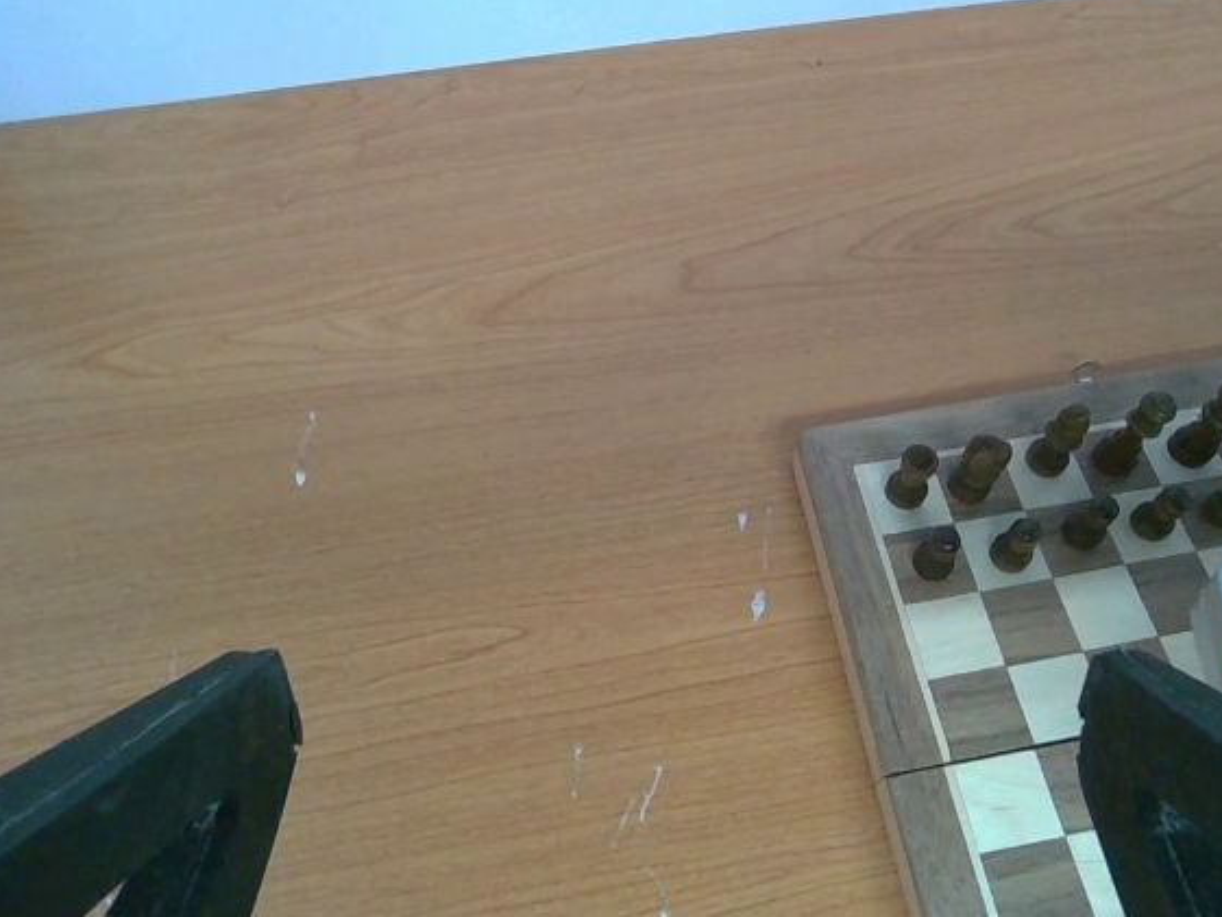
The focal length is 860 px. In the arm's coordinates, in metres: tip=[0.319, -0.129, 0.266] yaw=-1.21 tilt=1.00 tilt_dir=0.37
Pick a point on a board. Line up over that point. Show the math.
Board: at (966, 665)
Where the gripper would land: (694, 869)
Offset right in the image ≈ 0.102 m
Offset up in the image ≈ 0.066 m
Image right, in the arm's axes = (cos(yaw), sin(yaw)) = (cos(-1.21), sin(-1.21)) = (0.353, -0.936)
Image up, in the arm's axes = (-sin(yaw), cos(yaw)) = (0.936, 0.353)
Move = offset right × image right + offset up × image up = 0.102 × (0.353, -0.936) + 0.066 × (0.936, 0.353) = (0.098, -0.072) m
New position = tip + move = (0.319, -0.129) + (0.098, -0.072) = (0.417, -0.201) m
Length of the move = √(0.098² + (-0.072)²) = 0.122 m
Already lined up (within 0.02 m)? 0.122 ≥ 0.02, so no
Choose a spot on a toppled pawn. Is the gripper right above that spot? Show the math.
Toppled pawn: at (1048, 454)
Where the gripper would land: (694, 869)
Offset right in the image ≈ 0.147 m
Offset up in the image ≈ 0.148 m
Image right, in the arm's axes = (cos(yaw), sin(yaw)) = (cos(-1.21), sin(-1.21)) = (0.353, -0.936)
Image up, in the arm's axes = (-sin(yaw), cos(yaw)) = (0.936, 0.353)
Move = offset right × image right + offset up × image up = 0.147 × (0.353, -0.936) + 0.148 × (0.936, 0.353) = (0.190, -0.085) m
New position = tip + move = (0.319, -0.129) + (0.190, -0.085) = (0.509, -0.214) m
Length of the move = √(0.190² + (-0.085)²) = 0.208 m
Lined up (within 0.02 m)? 0.208 ≥ 0.02, so no
